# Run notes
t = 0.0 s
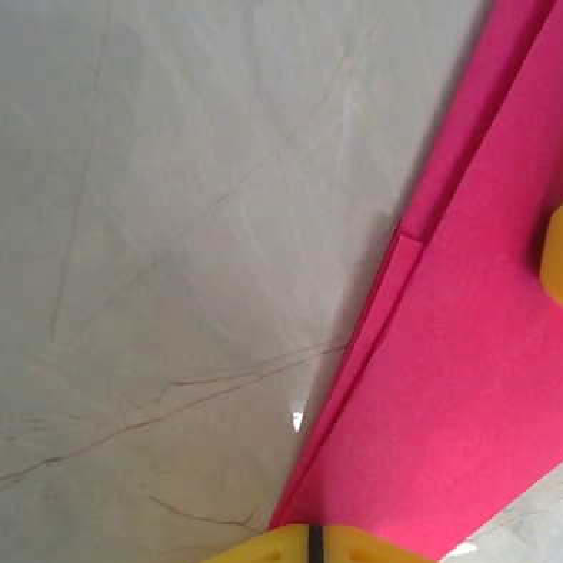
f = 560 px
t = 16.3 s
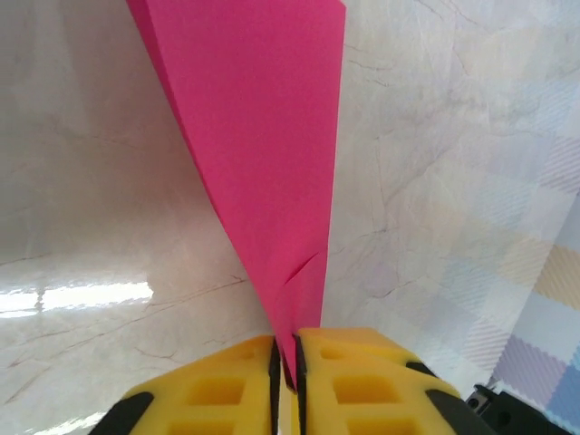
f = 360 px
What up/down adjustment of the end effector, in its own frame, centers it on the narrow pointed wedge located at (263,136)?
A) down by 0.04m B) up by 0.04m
B)
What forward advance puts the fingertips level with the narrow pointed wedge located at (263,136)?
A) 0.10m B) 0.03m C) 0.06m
C)
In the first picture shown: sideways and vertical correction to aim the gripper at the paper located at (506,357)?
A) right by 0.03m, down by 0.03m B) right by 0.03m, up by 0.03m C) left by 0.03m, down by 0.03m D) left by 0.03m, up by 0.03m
B)
